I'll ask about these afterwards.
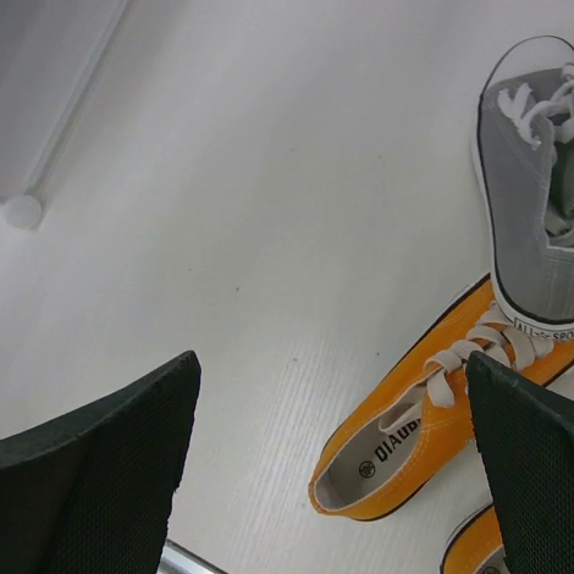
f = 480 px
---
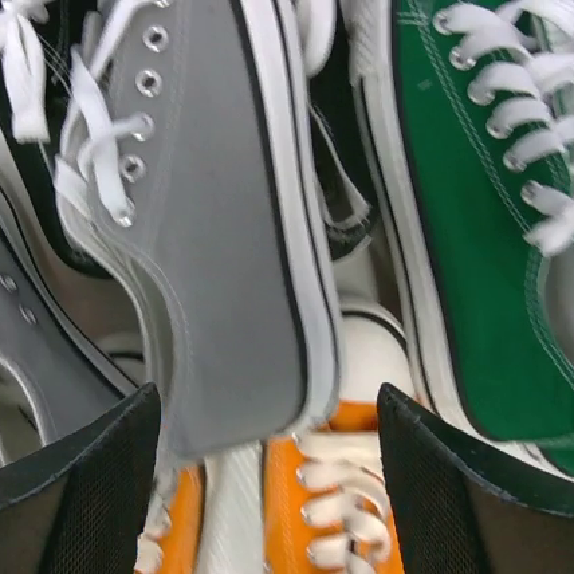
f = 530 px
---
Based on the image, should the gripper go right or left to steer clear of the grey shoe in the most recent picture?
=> right
